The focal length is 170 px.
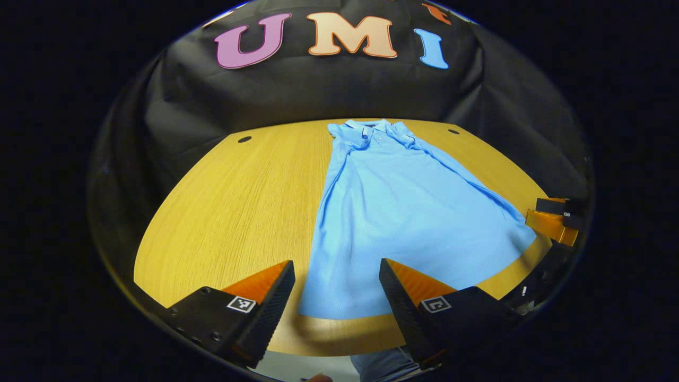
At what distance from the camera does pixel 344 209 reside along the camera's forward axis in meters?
0.244

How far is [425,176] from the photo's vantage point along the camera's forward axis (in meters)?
0.298

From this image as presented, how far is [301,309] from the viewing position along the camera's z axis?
0.138 m

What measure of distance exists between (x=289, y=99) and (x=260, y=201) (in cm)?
48.6

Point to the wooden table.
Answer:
[233,212]

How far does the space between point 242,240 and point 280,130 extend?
1.567ft

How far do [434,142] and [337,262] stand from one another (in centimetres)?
46.8

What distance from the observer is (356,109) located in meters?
0.592

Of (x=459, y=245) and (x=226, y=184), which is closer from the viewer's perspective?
(x=459, y=245)

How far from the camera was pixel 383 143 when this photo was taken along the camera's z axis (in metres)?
0.404

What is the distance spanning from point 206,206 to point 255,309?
29.4cm

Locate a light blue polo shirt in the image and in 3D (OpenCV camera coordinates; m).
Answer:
(403, 212), at (0.093, 0.030, 0.235)

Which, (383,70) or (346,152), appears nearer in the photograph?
(346,152)

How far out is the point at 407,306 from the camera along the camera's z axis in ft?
0.243

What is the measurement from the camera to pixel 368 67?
1.469 feet

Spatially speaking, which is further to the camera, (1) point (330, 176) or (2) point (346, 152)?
(2) point (346, 152)

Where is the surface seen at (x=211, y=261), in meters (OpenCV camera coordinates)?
(-0.182, 0.109, 0.172)

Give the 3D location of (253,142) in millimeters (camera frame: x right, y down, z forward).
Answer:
(-278, -191, 476)

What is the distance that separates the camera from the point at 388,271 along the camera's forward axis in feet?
0.412
